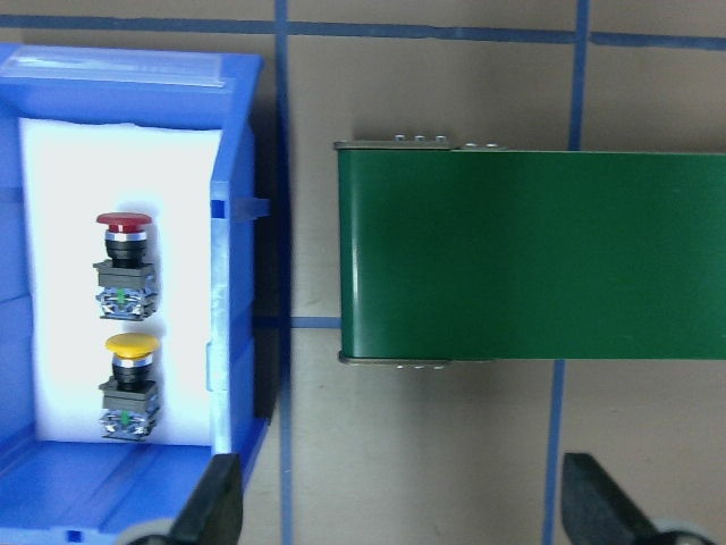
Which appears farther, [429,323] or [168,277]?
[168,277]

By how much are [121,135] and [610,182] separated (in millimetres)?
357

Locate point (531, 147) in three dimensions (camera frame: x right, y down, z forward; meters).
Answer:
(0.134, -0.102, 0.431)

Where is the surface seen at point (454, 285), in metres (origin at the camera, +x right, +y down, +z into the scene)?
(0.060, 0.010, 0.367)

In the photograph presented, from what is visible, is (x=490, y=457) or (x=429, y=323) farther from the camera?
(x=490, y=457)

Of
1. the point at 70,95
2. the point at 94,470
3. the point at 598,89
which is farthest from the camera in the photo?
the point at 598,89

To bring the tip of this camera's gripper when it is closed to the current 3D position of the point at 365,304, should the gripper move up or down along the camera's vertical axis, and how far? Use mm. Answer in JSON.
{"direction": "up", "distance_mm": 35}

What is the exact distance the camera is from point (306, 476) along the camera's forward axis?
1.537ft

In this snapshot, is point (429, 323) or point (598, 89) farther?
point (598, 89)

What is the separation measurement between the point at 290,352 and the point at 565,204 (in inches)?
9.68

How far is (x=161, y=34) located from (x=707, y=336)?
47.1cm

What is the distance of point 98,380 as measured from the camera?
42.4cm

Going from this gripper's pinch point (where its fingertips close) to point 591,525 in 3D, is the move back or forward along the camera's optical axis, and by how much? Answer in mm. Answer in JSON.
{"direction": "back", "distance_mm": 34}

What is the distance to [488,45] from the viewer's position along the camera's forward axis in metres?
0.420

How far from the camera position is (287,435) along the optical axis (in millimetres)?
458

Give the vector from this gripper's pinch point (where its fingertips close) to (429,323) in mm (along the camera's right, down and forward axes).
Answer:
(32, -22, 211)

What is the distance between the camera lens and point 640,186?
0.361 metres

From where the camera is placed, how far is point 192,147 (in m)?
0.398

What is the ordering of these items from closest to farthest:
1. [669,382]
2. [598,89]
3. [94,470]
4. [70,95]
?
[70,95] < [94,470] < [598,89] < [669,382]

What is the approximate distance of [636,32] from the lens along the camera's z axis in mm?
419

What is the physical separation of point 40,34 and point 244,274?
0.254m

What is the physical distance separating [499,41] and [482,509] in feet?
1.323

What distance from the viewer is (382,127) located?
0.426 metres

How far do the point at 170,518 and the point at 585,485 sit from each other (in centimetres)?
29.8

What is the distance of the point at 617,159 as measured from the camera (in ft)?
1.176

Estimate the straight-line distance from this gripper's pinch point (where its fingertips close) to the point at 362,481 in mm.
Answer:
337

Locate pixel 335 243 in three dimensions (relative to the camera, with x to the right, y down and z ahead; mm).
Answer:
(-27, -23, 433)
